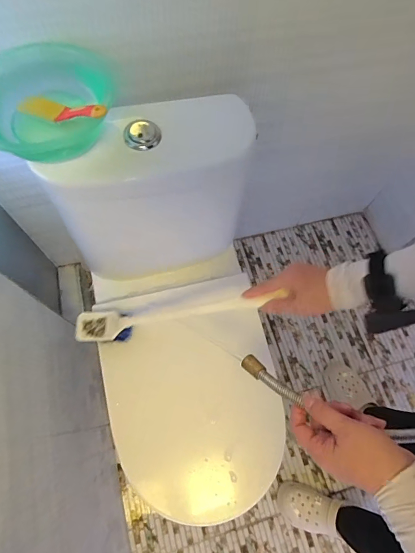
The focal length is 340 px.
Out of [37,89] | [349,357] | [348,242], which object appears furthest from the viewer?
[348,242]

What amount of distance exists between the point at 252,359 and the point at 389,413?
0.714 m

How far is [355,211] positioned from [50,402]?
122.2cm

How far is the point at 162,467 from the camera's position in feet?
2.072

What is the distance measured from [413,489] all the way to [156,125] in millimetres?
546

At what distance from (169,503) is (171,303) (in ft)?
1.215

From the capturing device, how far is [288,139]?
0.849 meters

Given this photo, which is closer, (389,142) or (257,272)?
(389,142)

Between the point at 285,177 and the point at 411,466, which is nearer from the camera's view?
the point at 411,466

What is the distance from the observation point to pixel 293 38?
591 mm

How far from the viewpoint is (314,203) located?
4.046 ft

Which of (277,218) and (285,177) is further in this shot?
(277,218)

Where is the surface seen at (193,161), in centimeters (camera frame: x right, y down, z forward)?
(-2.2, -18.1, 53.0)

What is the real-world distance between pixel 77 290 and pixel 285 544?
96.5 cm

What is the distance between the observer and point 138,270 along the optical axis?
2.582ft

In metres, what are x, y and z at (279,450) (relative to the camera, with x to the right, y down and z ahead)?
(0.142, 0.343, 0.665)

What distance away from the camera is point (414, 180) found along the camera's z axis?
3.404 ft

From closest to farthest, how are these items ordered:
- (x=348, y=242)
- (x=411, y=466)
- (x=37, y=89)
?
(x=411, y=466) < (x=37, y=89) < (x=348, y=242)

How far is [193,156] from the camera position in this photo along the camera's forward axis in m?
0.531

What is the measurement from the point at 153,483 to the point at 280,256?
88.0cm

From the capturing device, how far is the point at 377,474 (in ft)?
0.983

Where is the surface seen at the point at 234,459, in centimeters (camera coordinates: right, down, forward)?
(5.3, 35.4, 65.2)

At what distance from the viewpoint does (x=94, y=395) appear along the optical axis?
101.3 cm
